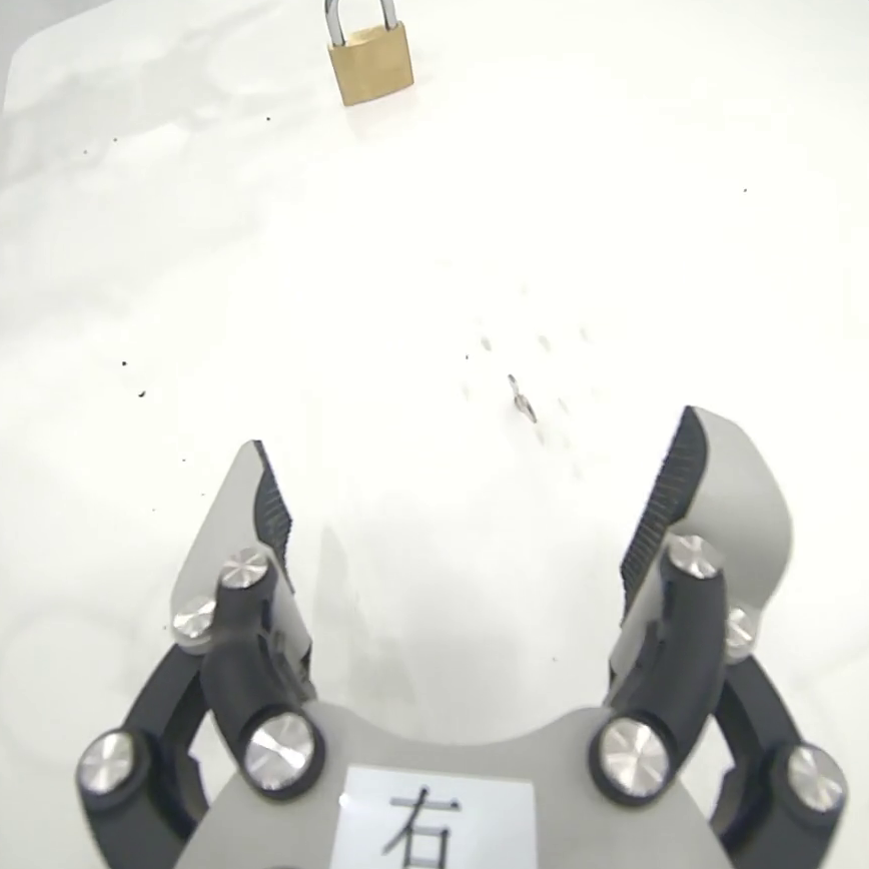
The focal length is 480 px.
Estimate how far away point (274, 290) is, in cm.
23.4
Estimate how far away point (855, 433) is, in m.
0.177
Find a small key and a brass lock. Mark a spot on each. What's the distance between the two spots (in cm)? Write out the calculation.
Small key: at (522, 401), depth ≈ 19.5 cm
Brass lock: at (367, 53), depth ≈ 26.2 cm
Gap across the image ≈ 21.3 cm
Depth gap = 26.2 - 19.5 = 6.7 cm
Straight-line distance = sqrt(gap across the image^2 + depth gap^2) = sqrt(21.3^2 + 6.7^2) = 22.3 cm
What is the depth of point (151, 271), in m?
0.251
